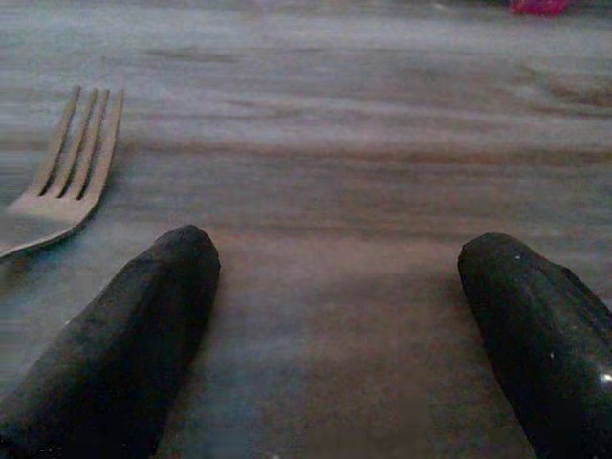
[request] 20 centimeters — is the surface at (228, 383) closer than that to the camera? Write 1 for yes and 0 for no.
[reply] 1
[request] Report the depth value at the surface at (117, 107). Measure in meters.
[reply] ~0.142 meters.
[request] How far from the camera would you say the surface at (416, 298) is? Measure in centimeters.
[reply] ~9.8 centimeters.
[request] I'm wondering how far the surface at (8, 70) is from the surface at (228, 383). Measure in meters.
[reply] ~0.166 meters.
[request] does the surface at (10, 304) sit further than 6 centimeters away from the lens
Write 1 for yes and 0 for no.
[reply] 1
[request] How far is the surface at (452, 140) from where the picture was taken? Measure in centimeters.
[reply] ~14.3 centimeters.
